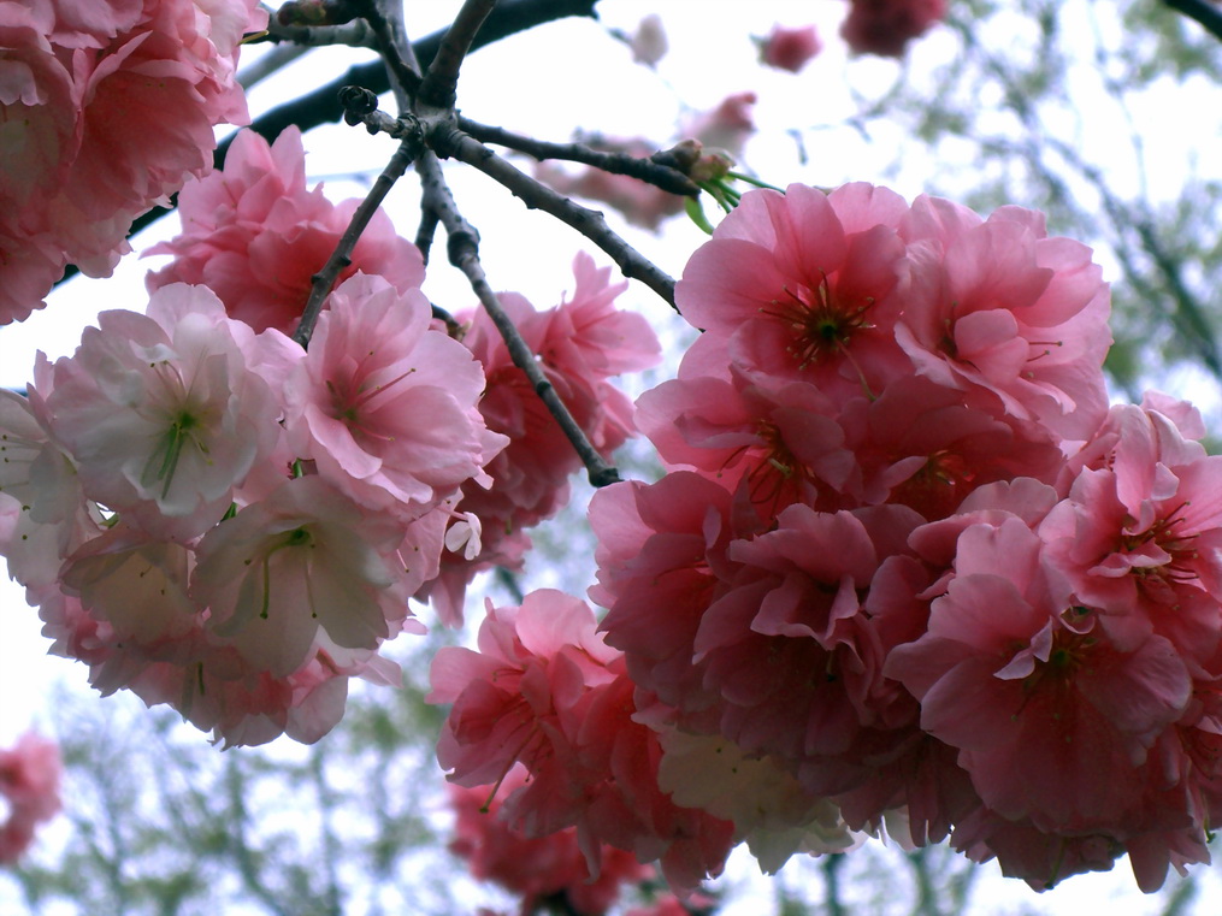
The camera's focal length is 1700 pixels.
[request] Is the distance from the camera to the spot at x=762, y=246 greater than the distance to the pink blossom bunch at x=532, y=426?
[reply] No.
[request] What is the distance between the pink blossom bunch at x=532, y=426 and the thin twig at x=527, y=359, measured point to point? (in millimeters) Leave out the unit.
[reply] 44
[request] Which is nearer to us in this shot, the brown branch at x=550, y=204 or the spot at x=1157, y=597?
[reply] spot at x=1157, y=597
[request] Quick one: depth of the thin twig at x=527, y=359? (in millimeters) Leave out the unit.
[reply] 360
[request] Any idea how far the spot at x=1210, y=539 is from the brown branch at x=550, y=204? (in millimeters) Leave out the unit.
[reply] 145
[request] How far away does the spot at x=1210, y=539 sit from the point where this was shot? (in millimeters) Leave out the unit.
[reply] 295
